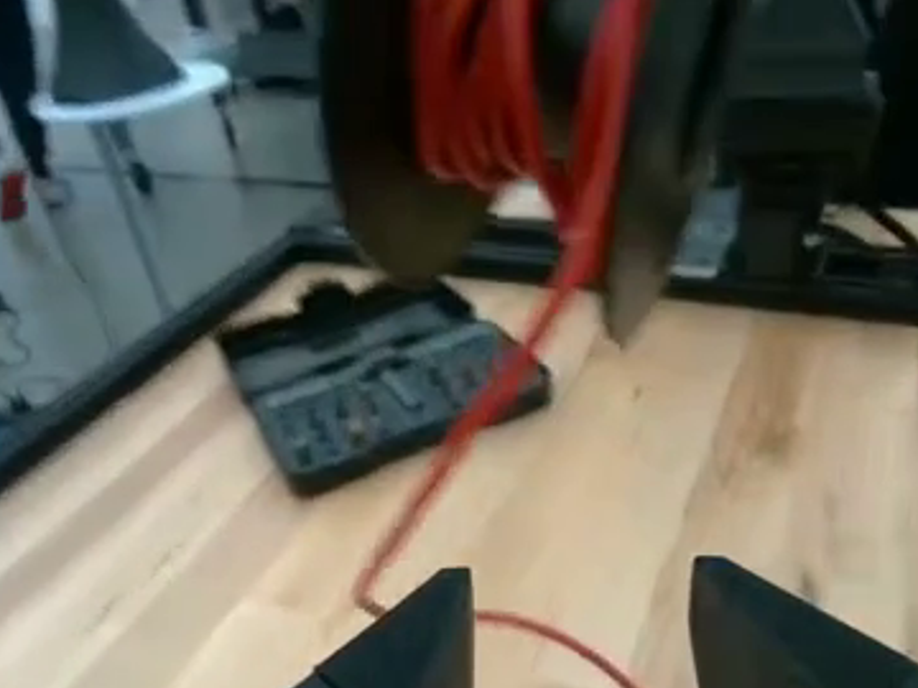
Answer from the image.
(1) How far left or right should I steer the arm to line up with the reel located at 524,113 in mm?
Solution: left 8mm
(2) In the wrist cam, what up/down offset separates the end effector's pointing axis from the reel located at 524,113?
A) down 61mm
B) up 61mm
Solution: B) up 61mm
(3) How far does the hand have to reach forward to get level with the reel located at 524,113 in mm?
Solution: 7mm
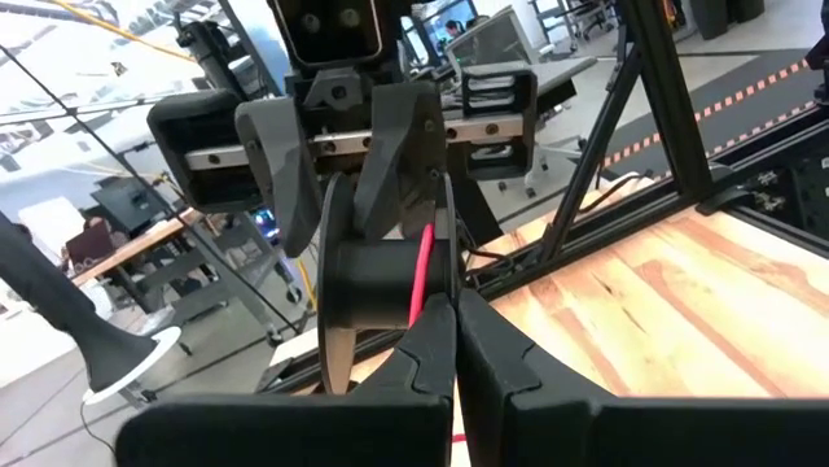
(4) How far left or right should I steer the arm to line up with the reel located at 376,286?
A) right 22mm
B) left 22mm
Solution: B) left 22mm
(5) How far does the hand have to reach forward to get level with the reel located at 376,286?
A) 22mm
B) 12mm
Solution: B) 12mm
